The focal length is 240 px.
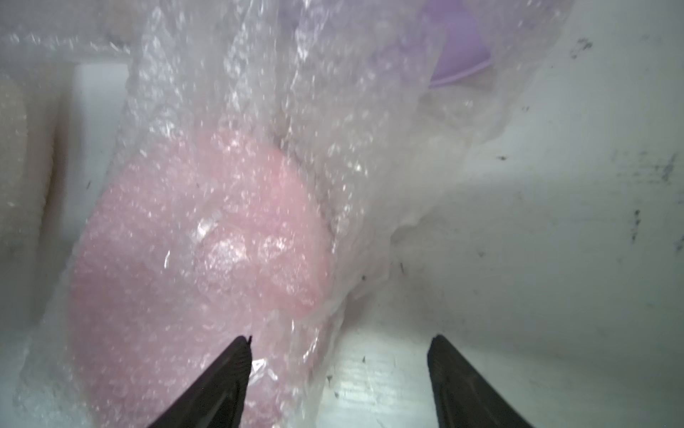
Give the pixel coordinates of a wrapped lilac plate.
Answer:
[459,56]

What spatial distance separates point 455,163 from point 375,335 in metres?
0.12

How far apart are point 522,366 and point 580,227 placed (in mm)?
80

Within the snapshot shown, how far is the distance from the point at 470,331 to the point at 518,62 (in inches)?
6.39

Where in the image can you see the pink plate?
(199,259)

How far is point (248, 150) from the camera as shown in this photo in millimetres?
138

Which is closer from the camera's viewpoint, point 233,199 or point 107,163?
point 233,199

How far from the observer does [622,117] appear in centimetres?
14.0

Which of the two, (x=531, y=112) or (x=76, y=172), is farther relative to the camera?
(x=76, y=172)

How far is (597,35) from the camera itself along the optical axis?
0.490ft

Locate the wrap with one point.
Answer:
(333, 166)

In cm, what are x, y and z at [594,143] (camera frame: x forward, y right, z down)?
(14.1, 15.0, -3.8)

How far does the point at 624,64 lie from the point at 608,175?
0.07 m

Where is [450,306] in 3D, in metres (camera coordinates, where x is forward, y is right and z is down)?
(0.146, 0.067, 0.053)

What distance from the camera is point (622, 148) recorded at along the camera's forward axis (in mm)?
138

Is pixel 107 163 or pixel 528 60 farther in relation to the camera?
pixel 107 163

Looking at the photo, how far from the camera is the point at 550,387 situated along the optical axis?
0.13m

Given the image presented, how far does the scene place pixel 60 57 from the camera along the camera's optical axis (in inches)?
8.36

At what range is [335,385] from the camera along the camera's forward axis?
0.503 ft

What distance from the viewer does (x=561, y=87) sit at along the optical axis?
0.15m
